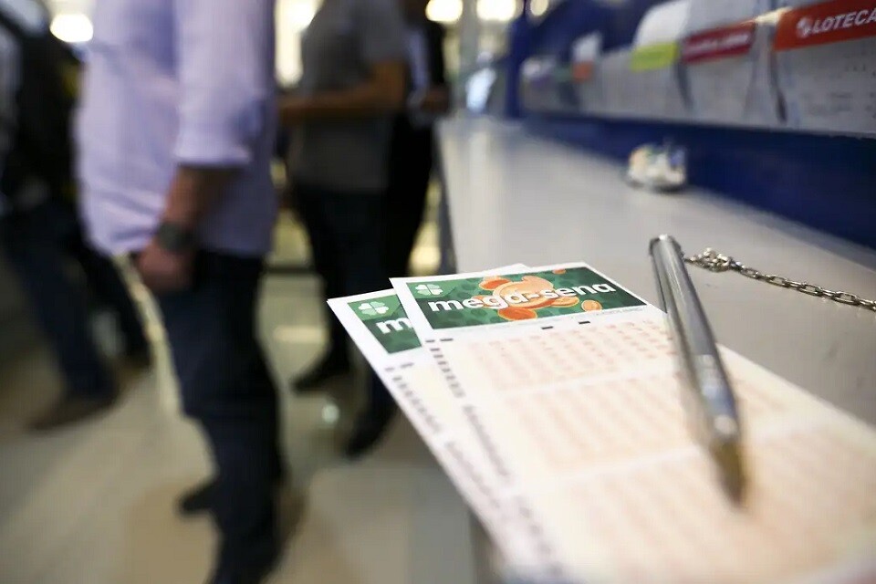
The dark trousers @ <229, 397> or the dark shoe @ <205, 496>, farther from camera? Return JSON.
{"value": "dark shoe"}

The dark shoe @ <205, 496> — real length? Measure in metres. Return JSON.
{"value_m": 0.31}

